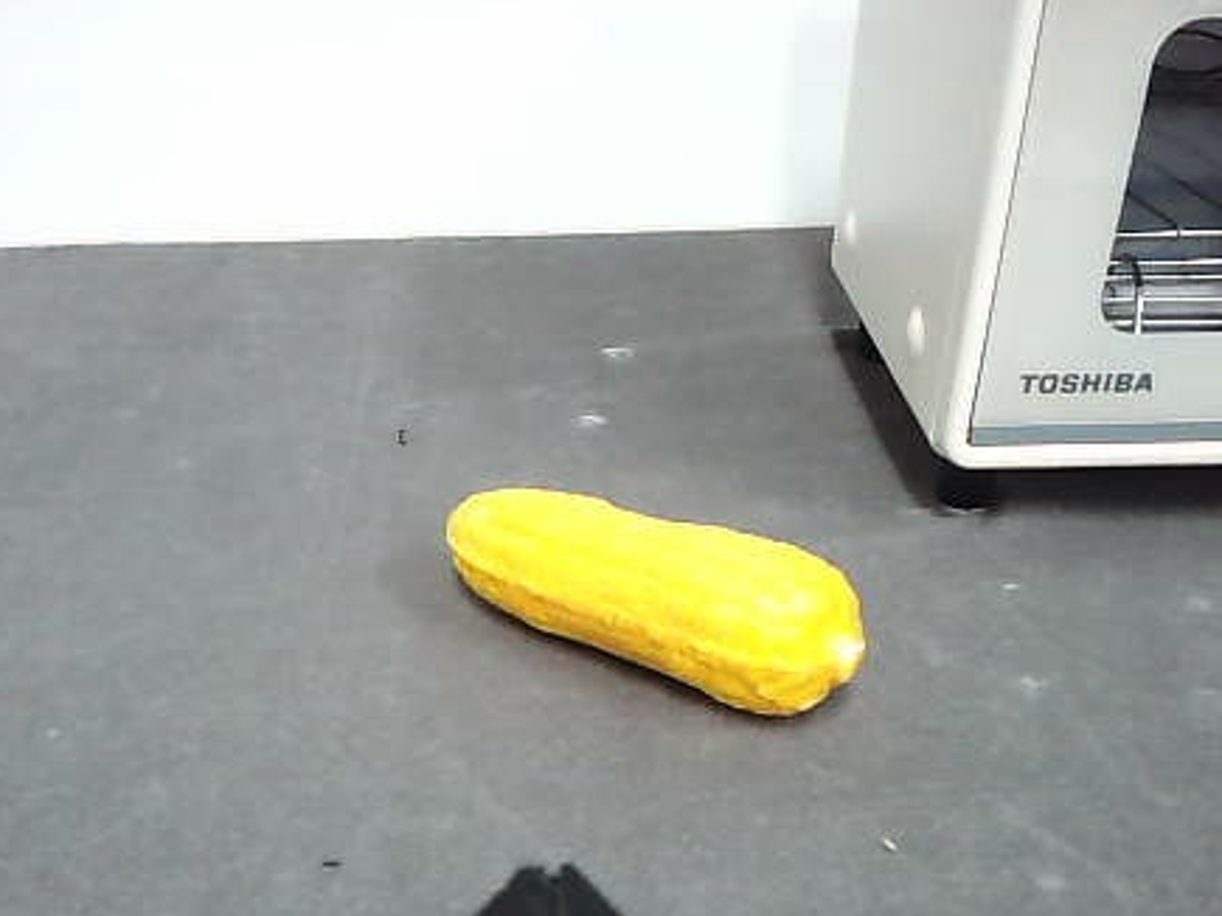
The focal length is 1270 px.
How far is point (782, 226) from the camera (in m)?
0.73
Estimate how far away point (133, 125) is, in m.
0.70
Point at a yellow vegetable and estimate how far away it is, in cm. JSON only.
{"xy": [740, 613], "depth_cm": 32.8}
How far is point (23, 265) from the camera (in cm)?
69.9
